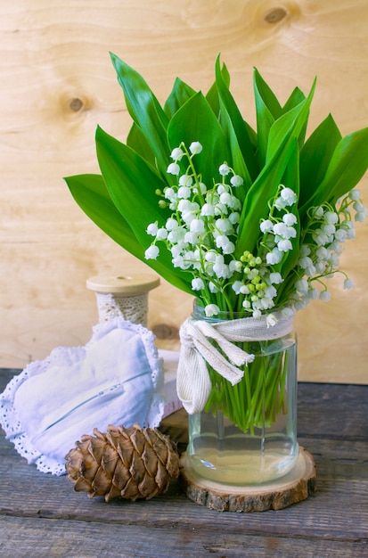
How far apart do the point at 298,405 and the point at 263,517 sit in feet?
1.08

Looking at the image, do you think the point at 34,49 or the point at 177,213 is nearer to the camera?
the point at 177,213

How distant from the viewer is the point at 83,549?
52cm

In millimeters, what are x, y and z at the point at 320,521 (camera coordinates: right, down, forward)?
(121, 215, 551)

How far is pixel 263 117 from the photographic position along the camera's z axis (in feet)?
1.73

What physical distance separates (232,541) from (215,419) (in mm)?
111

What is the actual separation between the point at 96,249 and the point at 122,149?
1.60ft

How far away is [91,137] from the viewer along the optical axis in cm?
98

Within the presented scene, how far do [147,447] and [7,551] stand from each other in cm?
15

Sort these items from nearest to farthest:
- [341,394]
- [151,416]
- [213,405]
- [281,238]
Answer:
1. [281,238]
2. [213,405]
3. [151,416]
4. [341,394]

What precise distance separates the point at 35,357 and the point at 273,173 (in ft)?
2.30

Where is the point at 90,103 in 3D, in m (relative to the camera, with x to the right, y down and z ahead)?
(-0.15, -0.27, 0.98)

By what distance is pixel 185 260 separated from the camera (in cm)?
53

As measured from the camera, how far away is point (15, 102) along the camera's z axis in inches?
39.2

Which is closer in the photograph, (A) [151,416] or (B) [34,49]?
(A) [151,416]

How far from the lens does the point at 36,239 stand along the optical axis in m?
1.03

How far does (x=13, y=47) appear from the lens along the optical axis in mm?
981

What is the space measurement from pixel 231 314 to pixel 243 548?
20cm

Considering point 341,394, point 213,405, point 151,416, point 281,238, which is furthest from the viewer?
point 341,394

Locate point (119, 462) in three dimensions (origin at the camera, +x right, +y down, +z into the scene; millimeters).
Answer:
(-59, 169, 573)

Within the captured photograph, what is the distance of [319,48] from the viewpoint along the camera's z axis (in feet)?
2.95

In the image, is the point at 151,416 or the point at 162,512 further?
the point at 151,416

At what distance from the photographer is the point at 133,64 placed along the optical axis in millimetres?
951
